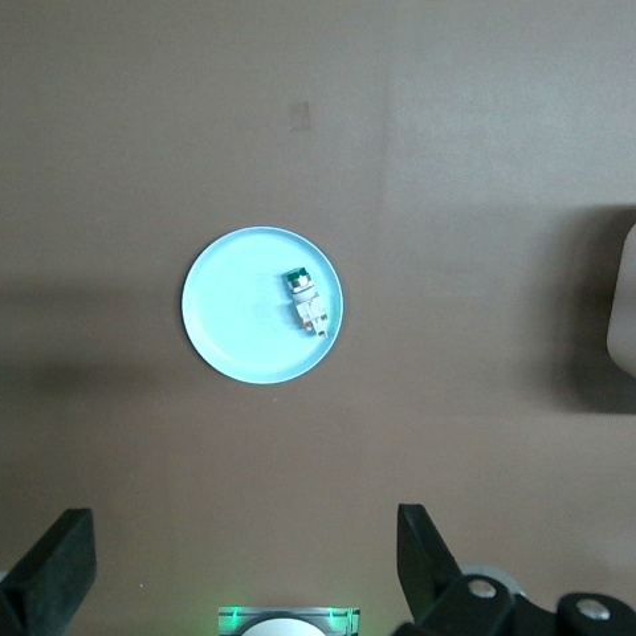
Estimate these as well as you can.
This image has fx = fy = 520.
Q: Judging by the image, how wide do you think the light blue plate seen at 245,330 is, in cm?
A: It measures about 18cm.
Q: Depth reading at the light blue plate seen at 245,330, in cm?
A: Estimated at 61cm.
